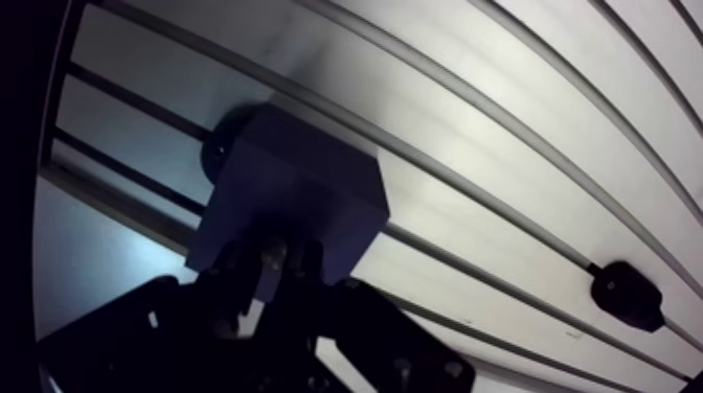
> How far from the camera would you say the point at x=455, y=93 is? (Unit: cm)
22.2 centimeters.
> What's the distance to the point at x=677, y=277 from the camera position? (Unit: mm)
287 millimeters.
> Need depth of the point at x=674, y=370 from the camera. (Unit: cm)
37.6 centimeters.
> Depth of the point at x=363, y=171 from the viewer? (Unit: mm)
206 millimeters.
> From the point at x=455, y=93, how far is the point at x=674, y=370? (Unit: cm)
50.4 centimeters.
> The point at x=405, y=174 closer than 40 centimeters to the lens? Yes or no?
Yes.
